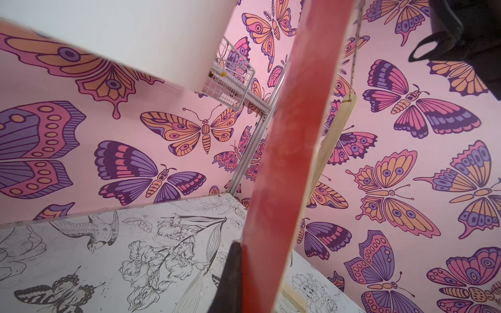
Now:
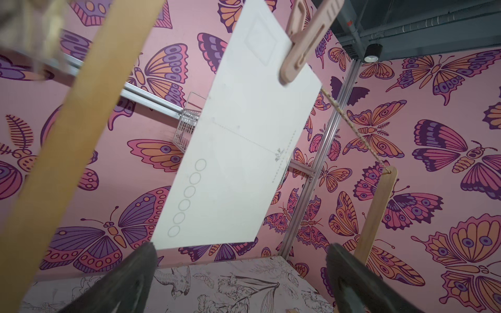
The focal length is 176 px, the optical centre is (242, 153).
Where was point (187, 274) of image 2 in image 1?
[114, 221]
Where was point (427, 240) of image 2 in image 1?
[357, 172]
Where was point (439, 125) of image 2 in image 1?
[391, 67]
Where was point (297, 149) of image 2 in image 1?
[255, 79]
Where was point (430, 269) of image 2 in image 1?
[354, 195]
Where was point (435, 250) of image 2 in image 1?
[361, 180]
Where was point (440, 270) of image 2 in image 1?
[361, 195]
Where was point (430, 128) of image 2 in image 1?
[384, 69]
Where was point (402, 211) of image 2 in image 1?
[343, 149]
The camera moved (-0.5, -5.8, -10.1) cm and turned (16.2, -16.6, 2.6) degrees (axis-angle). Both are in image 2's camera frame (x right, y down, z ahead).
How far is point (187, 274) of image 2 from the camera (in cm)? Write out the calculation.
In image 1: (114, 221)
Lens distortion: small, but non-square pixels can throw off triangulation
Estimated depth ≈ 50.5 cm
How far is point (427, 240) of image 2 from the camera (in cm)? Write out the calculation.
In image 1: (357, 172)
Lens distortion: small, but non-square pixels can throw off triangulation
Estimated depth ≈ 53.3 cm
